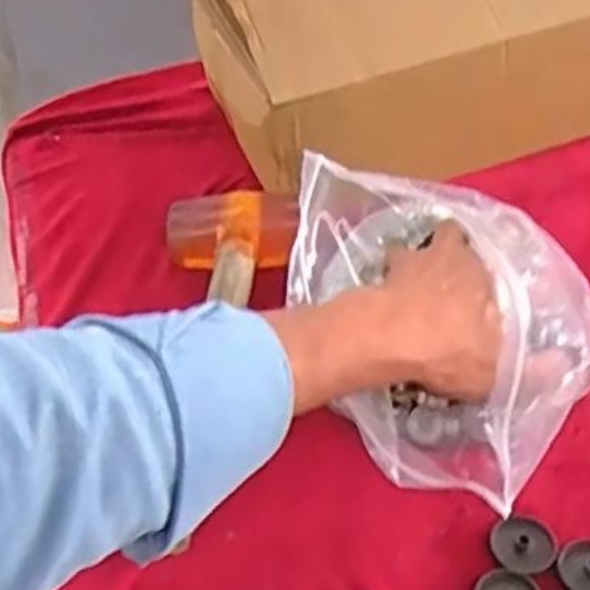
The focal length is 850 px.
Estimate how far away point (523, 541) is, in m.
0.444
